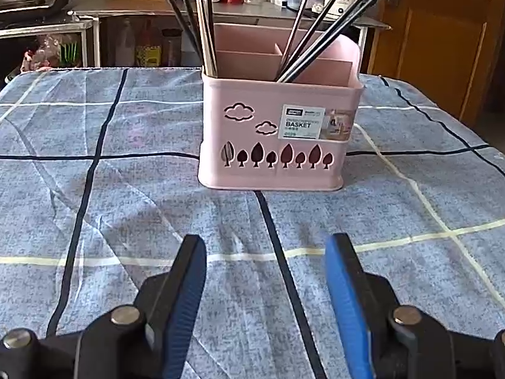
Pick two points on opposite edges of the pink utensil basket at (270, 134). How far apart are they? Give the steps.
Actual size ≈ 13.8 cm
Opposite edges: (203, 105), (356, 111)
Apparent size = √((356 - 203)² + (111 - 105)²) = 153 px
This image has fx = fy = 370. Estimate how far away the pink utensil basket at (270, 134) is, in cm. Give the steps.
Depth = focal length × actual size / apparent size = 370 × 13.8 / 153 = 33.4 cm
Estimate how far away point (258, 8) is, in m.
1.422
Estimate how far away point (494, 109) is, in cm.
291.0
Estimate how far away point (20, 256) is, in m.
0.235
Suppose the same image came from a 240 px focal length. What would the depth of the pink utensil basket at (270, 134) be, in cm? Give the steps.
Depth = focal length × actual size / apparent size = 240 × 13.8 / 153 = 21.6 cm
